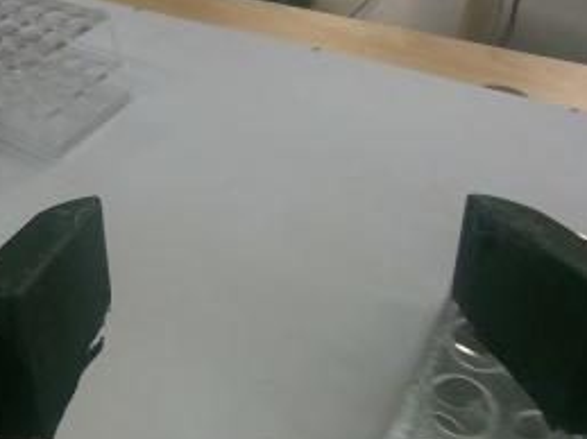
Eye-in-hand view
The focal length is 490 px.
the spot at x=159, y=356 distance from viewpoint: 23.7 centimetres.
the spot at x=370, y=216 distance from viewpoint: 30.0 centimetres.
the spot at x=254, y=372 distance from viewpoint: 23.2 centimetres.
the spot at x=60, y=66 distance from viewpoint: 33.0 centimetres.
